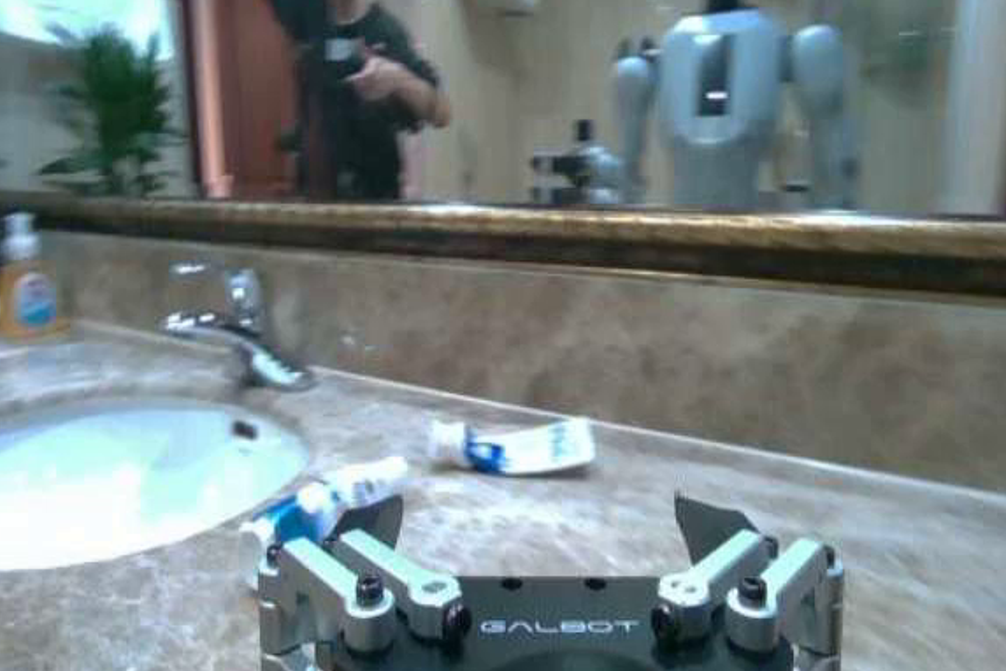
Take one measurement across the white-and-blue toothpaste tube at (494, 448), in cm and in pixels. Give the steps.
Physical size ≈ 15.4 cm
Opposite edges: (431, 450), (594, 446)
Size in pixels = √((594 − 431)² + (450 − 446)²) = 163 px
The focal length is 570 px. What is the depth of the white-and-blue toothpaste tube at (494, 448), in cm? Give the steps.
Distance from the camera = focal length × physical size / size in pixels = 570 × 15.4 / 163 = 53.9 cm
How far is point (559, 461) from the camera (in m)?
0.533
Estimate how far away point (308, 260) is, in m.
0.806
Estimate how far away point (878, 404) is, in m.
0.523
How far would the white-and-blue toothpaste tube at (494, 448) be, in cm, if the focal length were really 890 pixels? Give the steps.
Distance from the camera = focal length × physical size / size in pixels = 890 × 15.4 / 163 = 84.1 cm
